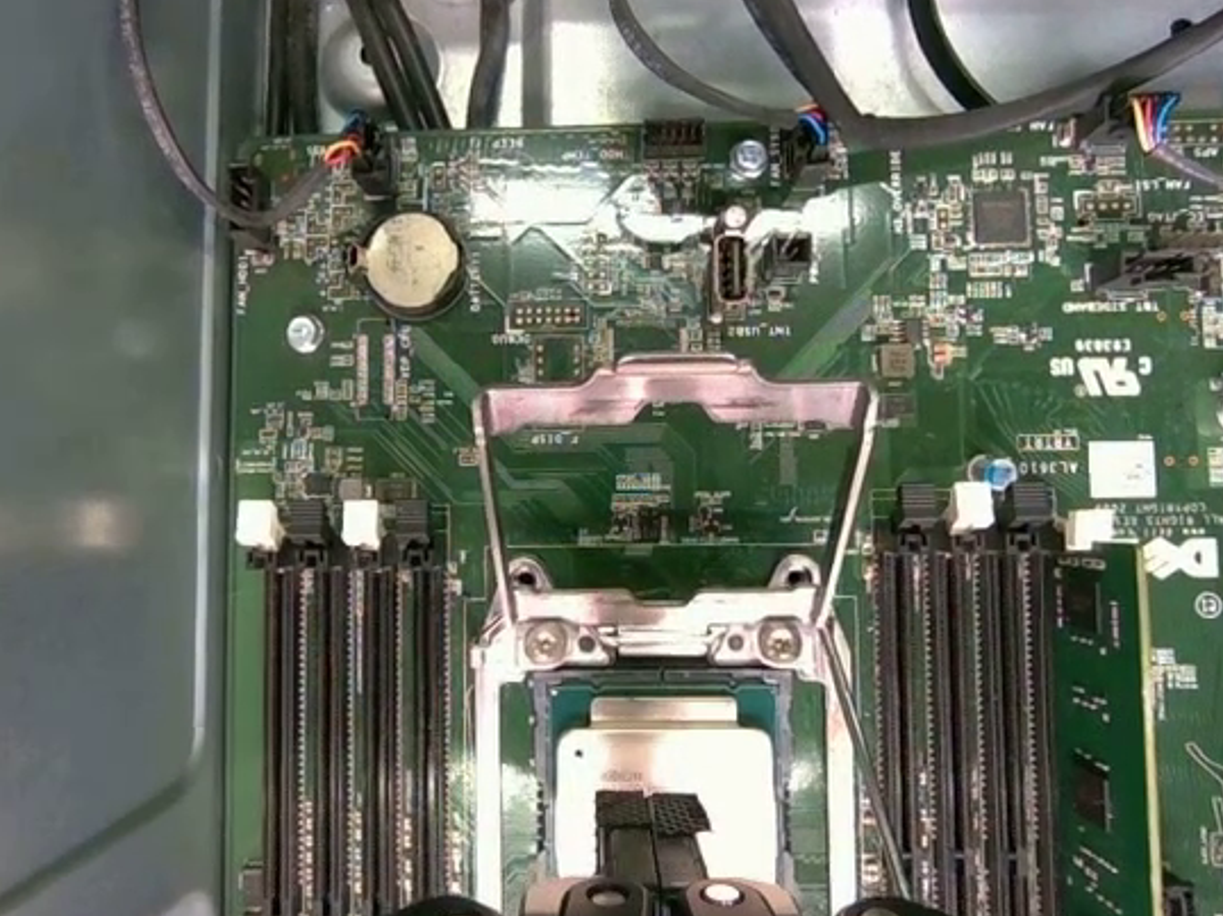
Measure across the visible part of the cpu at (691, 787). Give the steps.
Real size ≈ 4.2 cm
Endpoints: (556, 783), (774, 790)
Size in the image = √((774 - 556)² + (790 - 783)²) = 218 px
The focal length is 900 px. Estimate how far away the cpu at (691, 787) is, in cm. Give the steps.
Depth = focal length × real size / size in the image = 900 × 4.2 / 218 = 17.3 cm
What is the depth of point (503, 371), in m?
0.19
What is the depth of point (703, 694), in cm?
17.6
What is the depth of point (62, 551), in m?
0.14
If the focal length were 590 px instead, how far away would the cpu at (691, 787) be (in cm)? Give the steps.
Depth = focal length × real size / size in the image = 590 × 4.2 / 218 = 11.4 cm
